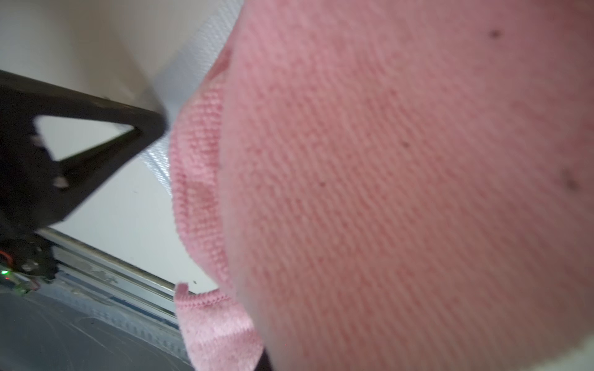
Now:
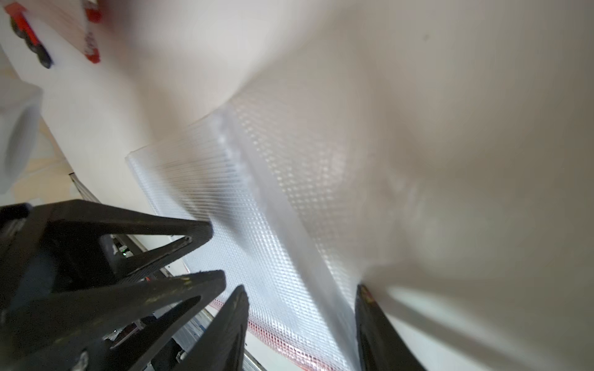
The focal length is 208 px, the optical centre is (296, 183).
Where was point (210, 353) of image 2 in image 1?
on the gripper
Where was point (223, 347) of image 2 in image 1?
on the gripper
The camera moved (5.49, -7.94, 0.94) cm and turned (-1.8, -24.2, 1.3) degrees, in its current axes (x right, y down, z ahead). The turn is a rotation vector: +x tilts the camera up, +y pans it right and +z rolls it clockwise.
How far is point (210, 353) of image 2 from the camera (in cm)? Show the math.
Match in image 1: it moves with the camera, so can't triangulate
Estimated depth ≈ 6.2 cm
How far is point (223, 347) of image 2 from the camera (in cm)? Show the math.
Match in image 1: it moves with the camera, so can't triangulate
Estimated depth ≈ 6.8 cm
